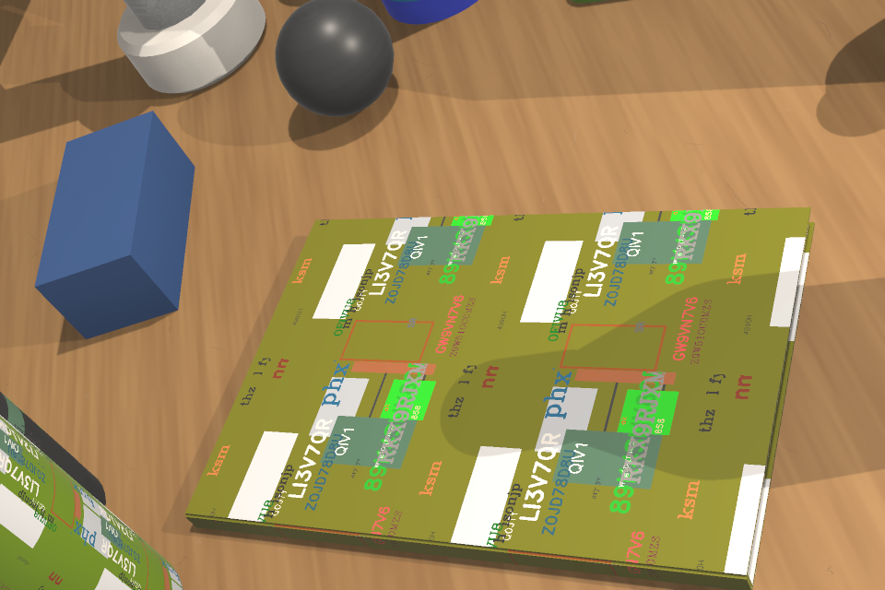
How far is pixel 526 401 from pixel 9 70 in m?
0.473

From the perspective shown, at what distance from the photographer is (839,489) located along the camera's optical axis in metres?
0.403

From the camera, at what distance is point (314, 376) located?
1.665ft

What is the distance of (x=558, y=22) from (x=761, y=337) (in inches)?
8.98

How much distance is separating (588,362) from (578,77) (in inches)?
6.64

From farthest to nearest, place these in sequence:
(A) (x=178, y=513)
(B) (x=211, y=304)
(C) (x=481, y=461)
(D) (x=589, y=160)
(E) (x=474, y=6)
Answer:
(E) (x=474, y=6) → (B) (x=211, y=304) → (D) (x=589, y=160) → (A) (x=178, y=513) → (C) (x=481, y=461)

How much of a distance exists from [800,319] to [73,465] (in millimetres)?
288

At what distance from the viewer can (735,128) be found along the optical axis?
0.518 meters

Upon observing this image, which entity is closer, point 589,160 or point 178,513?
point 178,513

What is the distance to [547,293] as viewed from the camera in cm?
48.8

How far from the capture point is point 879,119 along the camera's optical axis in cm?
49.2

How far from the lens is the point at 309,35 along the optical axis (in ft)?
1.905

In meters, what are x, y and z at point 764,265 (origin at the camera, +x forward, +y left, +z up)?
(0.457, -0.116, 0.010)

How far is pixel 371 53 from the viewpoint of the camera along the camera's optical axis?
1.923 feet

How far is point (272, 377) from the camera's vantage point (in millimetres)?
516

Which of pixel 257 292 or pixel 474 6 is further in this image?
pixel 474 6

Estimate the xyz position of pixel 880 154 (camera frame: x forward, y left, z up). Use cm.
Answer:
(48.1, -16.7, 5.3)
